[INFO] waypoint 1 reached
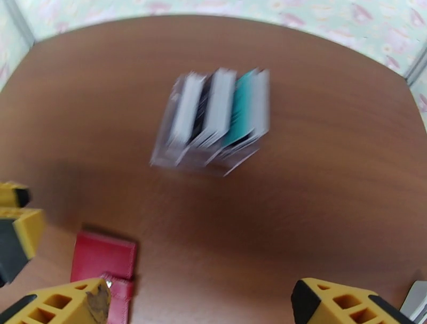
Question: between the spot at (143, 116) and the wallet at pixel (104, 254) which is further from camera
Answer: spot at (143, 116)

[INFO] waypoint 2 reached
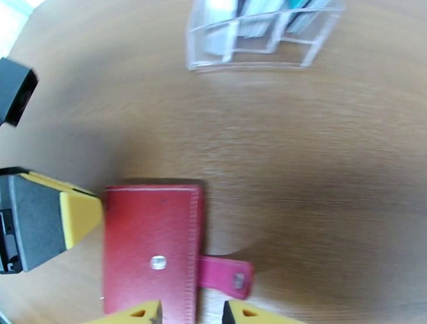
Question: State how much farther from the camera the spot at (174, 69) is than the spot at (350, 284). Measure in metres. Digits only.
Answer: 0.073

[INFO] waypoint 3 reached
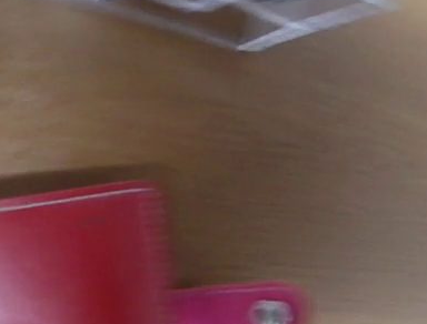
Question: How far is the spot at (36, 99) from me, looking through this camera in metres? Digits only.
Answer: 0.162

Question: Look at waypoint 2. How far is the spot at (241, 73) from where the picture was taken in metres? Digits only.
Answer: 0.181

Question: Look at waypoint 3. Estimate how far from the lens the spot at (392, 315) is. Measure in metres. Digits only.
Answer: 0.192

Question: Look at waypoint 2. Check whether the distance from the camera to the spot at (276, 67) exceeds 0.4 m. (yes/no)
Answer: No.

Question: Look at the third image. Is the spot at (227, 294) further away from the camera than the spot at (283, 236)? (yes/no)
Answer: No.

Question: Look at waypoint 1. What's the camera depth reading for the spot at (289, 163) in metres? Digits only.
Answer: 0.269

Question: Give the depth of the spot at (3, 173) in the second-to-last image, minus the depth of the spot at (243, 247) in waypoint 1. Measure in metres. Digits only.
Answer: -0.128

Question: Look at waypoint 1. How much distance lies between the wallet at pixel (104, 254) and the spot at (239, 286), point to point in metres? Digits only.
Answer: 0.154

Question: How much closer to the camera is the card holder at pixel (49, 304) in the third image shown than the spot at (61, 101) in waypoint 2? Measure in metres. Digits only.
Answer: 0.098

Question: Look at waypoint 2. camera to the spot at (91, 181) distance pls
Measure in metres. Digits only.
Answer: 0.201

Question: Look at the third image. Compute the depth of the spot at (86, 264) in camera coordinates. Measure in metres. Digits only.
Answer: 0.149

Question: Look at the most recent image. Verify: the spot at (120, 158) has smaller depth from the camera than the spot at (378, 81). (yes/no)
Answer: Yes.

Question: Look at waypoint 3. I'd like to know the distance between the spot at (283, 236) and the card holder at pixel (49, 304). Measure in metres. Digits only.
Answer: 0.092

